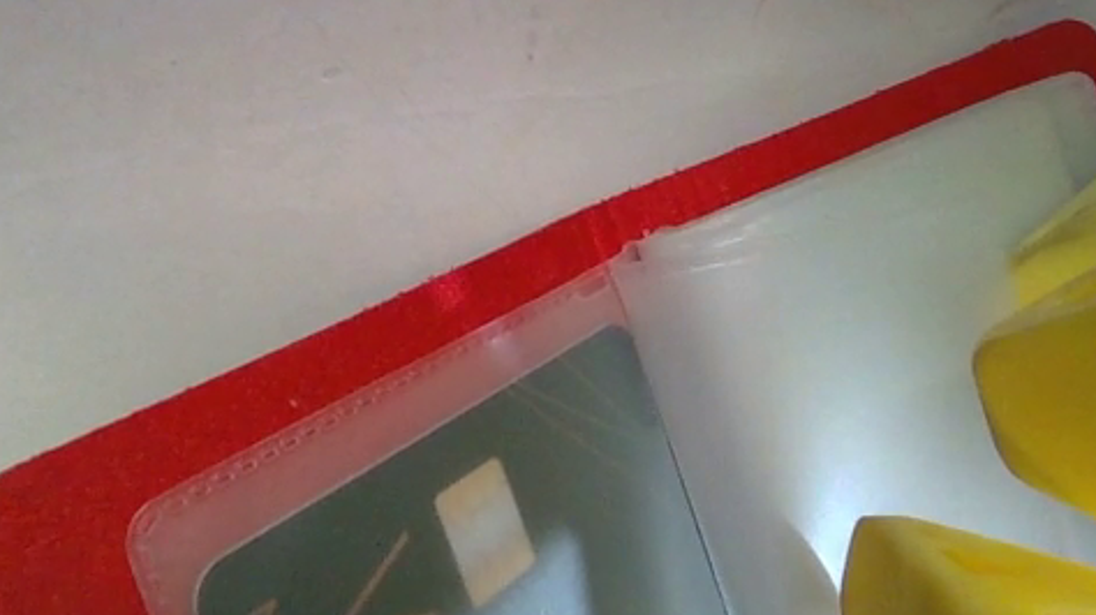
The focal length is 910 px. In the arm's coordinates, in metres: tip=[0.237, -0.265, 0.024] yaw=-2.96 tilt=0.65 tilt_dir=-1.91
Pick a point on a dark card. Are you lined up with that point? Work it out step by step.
Dark card: pixel (431, 597)
Spot straight below the gripper: (518, 565)
Error right in the picture ≈ -0.013 m
Error up in the picture ≈ 0.001 m
Picture right, in the arm's axes = (cos(yaw), sin(yaw)) = (cos(-2.96), sin(-2.96)) = (-0.984, -0.181)
Picture up, in the arm's axes = (-sin(yaw), cos(yaw)) = (0.181, -0.984)
Move = error right × picture right + error up × picture up = -0.013 × (-0.984, -0.181) + 0.001 × (0.181, -0.984) = (0.013, 0.001) m
Target = tip + move = (0.237, -0.265) + (0.013, 0.001) = (0.250, -0.264) m
Distance to move = √(0.013² + 0.001²) = 0.013 m
Lined up (within 0.02 m)? 0.013 < 0.02, so yes
